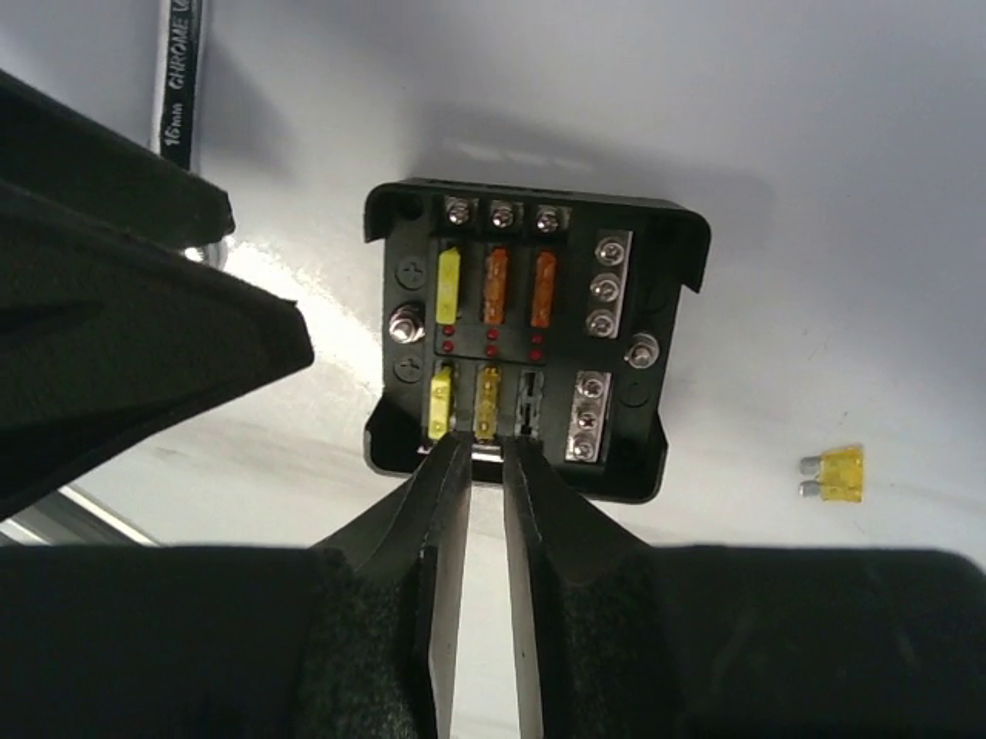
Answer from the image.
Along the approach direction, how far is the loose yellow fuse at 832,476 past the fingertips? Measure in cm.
About 2.5 cm.
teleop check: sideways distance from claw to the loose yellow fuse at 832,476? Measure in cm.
Right: 12.2 cm.
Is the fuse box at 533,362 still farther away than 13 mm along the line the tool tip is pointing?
Yes.
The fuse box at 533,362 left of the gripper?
No.
